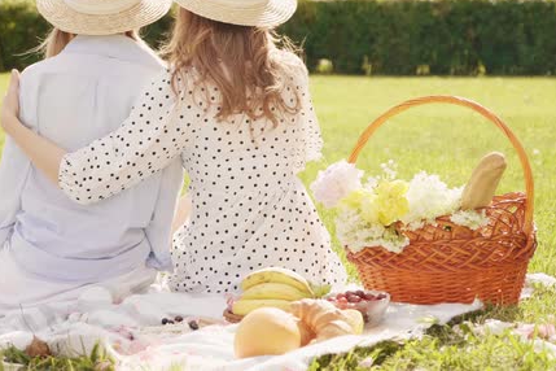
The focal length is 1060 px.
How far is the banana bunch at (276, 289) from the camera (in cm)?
376.6
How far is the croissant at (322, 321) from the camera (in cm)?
352.7
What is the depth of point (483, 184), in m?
3.906
